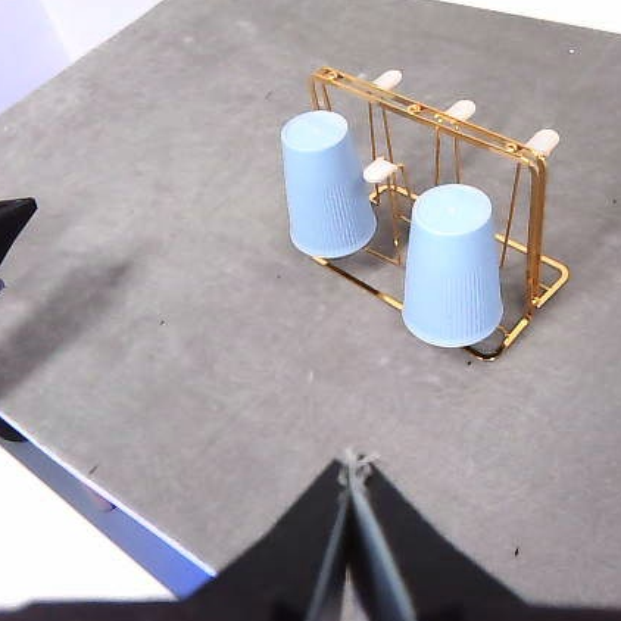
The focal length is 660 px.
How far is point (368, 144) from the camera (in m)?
0.754
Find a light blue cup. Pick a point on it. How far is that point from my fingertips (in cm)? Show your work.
Where the fingertips would meet: at (362, 506), depth ≈ 12.3 cm
Light blue cup: at (327, 194), depth ≈ 52.7 cm
Forward = object depth - fingertip depth = 52.7 - 12.3 = 40.4 cm
Right of the fingertips ≈ -2.5 cm
Down from the fingertips ≈ -15.0 cm
Total distance = √(forward² + right² + down²) = √(40.4² + (-2.5)² + (-15.0)²) = 43.2 cm
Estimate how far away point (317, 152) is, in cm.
50.1
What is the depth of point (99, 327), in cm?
64.7
